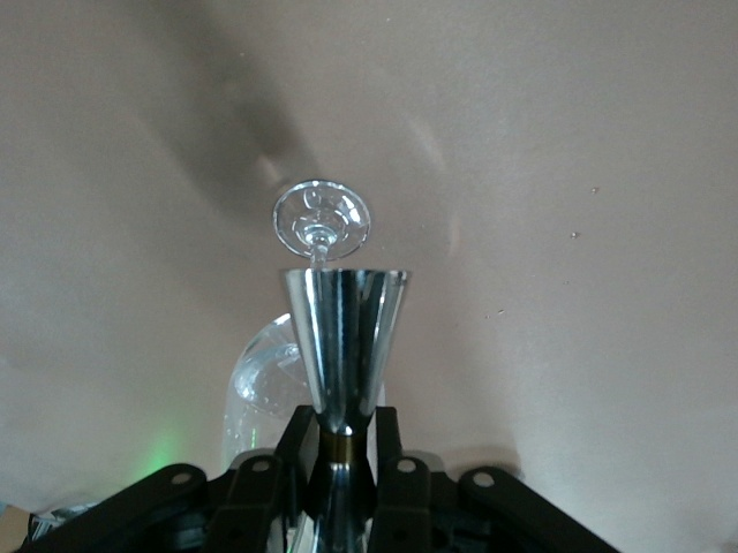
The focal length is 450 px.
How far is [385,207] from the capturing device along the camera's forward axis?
1.031ft

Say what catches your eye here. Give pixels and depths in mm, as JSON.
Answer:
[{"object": "silver jigger", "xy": [344, 328], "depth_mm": 114}]

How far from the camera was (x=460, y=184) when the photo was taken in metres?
0.301

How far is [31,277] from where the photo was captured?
1.157 ft

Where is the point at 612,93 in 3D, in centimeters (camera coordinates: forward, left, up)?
(25.9, -14.1, 11.0)

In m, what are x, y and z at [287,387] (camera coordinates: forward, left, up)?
(0.215, 0.041, -0.051)

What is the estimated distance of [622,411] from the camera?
527 millimetres

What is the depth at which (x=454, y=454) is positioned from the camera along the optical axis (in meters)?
0.599

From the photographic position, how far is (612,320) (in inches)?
16.01

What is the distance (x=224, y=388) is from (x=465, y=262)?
0.955ft

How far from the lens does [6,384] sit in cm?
45.8

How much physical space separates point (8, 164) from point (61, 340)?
190 mm

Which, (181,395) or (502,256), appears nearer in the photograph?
(502,256)

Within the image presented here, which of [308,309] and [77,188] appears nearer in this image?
[308,309]

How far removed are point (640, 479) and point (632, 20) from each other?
68.1cm

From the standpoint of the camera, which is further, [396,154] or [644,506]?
[644,506]

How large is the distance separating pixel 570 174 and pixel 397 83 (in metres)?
0.132

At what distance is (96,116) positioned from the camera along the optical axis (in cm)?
26.3
